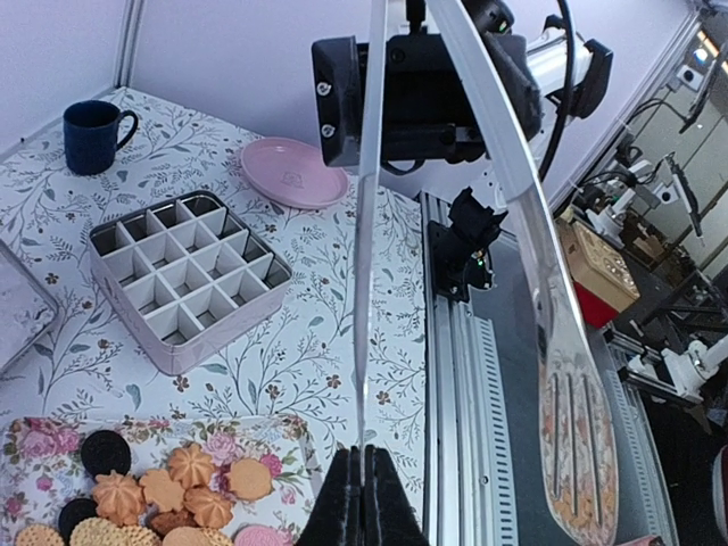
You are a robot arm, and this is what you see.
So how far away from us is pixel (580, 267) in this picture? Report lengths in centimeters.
73.3 cm
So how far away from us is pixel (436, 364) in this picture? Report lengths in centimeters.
50.9 cm
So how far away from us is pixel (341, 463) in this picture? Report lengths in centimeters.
8.2 cm
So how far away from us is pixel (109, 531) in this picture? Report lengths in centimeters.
19.9 cm
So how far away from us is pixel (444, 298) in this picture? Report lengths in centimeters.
61.3 cm
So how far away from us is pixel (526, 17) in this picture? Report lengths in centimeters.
56.5 cm
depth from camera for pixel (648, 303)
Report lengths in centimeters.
315.8 cm
